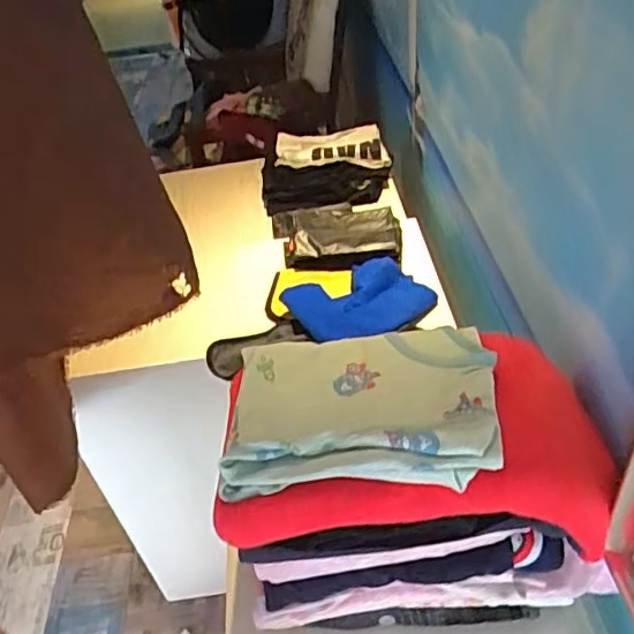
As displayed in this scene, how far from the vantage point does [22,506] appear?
4.823 feet

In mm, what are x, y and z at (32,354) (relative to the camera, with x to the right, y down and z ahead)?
(-211, 28, 476)

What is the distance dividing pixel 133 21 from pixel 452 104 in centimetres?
116.2

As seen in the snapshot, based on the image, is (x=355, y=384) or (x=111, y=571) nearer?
(x=355, y=384)

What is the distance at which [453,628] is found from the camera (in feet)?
1.751

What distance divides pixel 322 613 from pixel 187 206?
2.439ft

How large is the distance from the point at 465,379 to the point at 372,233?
403 millimetres

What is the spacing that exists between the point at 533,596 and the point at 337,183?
0.669 meters

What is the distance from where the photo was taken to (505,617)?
0.523 metres

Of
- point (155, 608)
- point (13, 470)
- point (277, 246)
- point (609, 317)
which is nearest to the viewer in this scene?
point (609, 317)

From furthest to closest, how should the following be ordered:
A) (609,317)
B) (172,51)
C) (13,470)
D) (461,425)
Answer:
1. (172,51)
2. (13,470)
3. (609,317)
4. (461,425)

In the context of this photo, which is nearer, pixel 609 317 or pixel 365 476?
pixel 365 476

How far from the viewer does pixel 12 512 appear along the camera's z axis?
1.464 m

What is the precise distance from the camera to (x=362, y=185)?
100.7 cm

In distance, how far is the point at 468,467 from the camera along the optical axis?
0.418 m

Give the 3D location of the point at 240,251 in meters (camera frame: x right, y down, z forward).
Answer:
(-0.110, -0.094, 0.921)

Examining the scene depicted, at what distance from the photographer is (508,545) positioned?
0.471 meters

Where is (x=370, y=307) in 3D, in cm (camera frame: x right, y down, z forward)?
(6.7, -1.2, 79.6)

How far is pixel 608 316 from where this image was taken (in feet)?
1.628

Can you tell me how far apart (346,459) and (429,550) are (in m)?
0.100

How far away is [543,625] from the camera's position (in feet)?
1.710

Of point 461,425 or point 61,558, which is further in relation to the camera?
point 61,558

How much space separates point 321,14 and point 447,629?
1084mm
